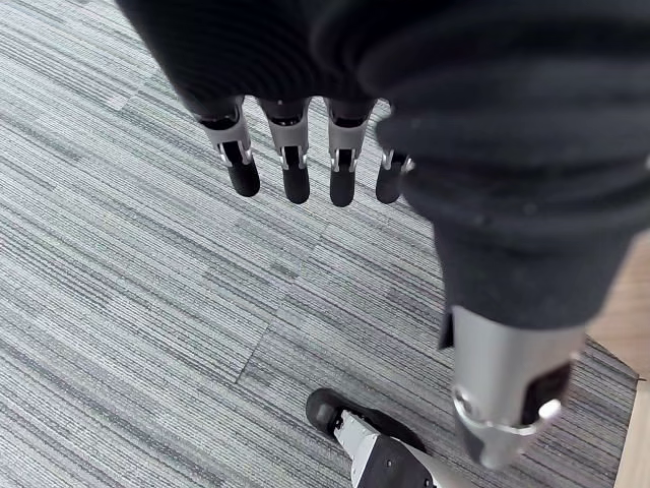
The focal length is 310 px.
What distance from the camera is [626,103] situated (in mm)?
32

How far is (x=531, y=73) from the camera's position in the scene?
34 millimetres

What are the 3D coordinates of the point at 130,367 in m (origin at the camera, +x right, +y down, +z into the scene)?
(-0.307, 0.171, 0.463)

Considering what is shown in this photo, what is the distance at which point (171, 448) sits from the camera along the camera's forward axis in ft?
1.43

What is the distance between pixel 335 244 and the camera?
21.22 inches

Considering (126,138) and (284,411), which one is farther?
(126,138)

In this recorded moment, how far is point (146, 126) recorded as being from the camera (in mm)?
586

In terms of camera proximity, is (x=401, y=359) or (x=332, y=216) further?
(x=332, y=216)

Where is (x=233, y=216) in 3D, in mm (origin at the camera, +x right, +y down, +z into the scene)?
(-179, -65, 543)

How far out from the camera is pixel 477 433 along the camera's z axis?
7.2cm

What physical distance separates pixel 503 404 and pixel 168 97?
2.417 feet

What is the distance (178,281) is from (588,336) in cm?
68.4

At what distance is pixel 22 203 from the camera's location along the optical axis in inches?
20.80

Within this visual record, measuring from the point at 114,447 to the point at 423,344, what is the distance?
1.556 ft

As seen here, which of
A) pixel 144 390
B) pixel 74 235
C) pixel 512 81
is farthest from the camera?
pixel 74 235

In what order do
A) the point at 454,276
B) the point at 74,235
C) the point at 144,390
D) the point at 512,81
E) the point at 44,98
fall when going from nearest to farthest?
the point at 512,81
the point at 454,276
the point at 144,390
the point at 74,235
the point at 44,98

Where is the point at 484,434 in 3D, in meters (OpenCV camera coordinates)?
(0.034, 0.041, 0.071)

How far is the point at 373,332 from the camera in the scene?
49.8cm

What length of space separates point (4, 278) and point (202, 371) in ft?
1.18

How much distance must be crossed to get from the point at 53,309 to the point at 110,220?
0.16 m

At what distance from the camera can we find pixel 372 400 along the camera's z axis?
18.52 inches

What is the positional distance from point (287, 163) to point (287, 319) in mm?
367

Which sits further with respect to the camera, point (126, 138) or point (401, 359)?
point (126, 138)
